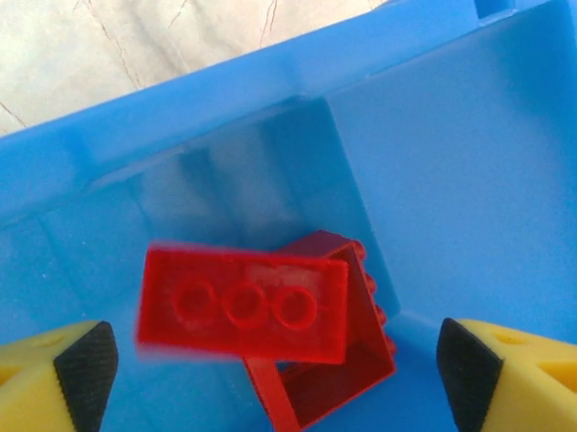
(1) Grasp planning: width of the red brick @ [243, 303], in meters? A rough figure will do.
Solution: Approximately 0.03 meters.
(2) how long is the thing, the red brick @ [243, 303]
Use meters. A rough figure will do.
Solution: It's about 0.06 meters long.
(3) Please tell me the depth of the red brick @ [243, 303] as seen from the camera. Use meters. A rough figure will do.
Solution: That's 0.12 meters.
